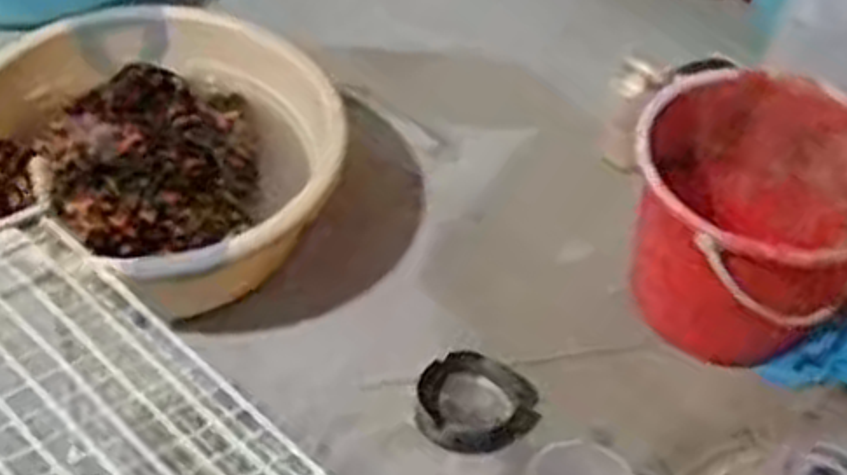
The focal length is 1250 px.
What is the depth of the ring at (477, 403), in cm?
97.9
